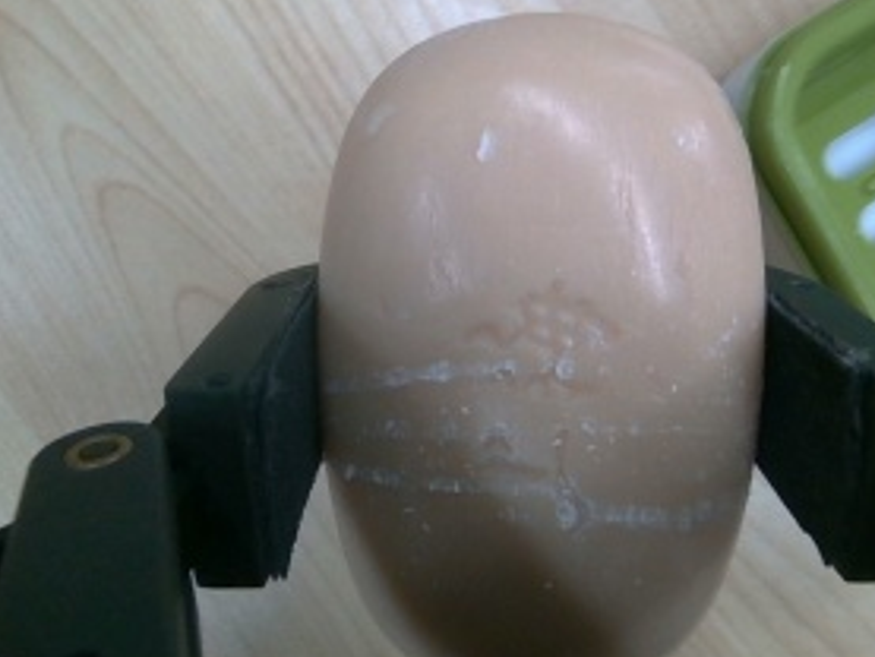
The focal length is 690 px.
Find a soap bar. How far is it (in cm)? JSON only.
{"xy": [541, 326], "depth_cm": 7.6}
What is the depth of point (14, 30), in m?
0.154
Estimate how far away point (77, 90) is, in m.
0.155
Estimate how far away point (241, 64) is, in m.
0.157
